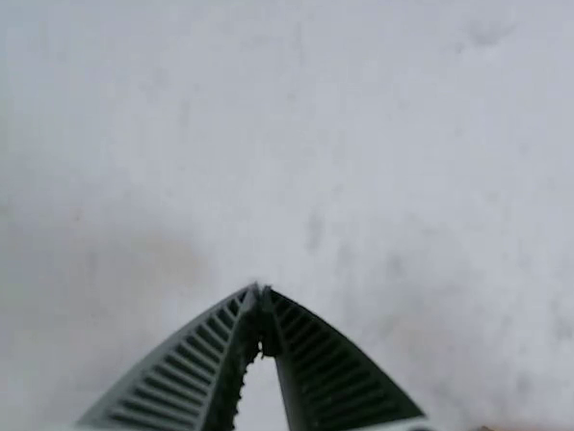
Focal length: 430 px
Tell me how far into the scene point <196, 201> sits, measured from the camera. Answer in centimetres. 16.3
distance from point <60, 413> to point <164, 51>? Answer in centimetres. 13.5
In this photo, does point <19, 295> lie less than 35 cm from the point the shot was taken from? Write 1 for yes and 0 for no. 1
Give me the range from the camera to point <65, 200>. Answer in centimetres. 15.5
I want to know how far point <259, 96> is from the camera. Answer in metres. 0.175
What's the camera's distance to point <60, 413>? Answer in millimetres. 142
